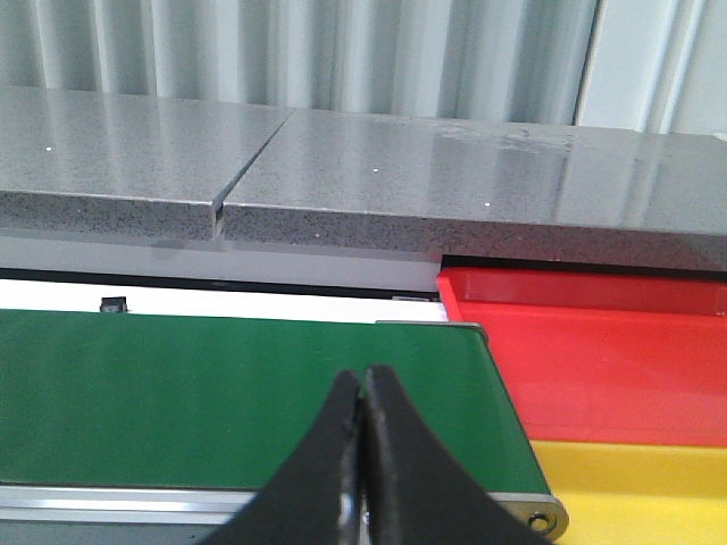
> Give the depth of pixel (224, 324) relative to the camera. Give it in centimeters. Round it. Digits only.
38
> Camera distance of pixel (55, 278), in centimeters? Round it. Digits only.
57
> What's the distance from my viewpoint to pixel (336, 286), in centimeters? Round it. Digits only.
58
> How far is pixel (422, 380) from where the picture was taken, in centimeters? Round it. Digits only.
33
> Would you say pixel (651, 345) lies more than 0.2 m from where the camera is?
Yep
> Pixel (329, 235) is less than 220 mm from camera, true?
Nope
